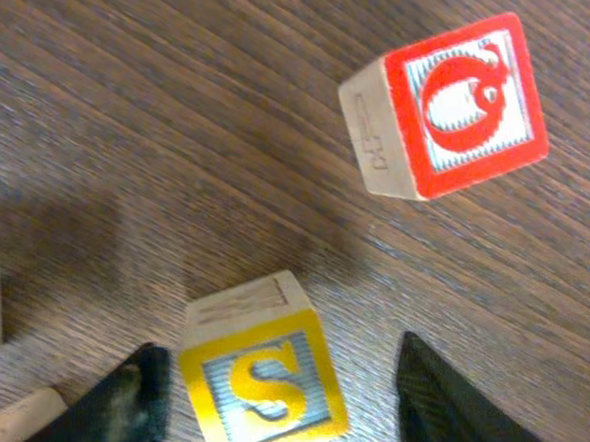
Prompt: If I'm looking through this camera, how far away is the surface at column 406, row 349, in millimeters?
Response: 87 mm

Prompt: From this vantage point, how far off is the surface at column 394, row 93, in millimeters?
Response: 83 mm

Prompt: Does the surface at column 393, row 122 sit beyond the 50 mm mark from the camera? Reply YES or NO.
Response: YES

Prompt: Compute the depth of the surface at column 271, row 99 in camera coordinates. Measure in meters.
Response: 0.109 m

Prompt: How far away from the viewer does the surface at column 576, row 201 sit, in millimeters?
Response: 128 mm

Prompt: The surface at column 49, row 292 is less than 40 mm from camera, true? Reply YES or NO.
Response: NO

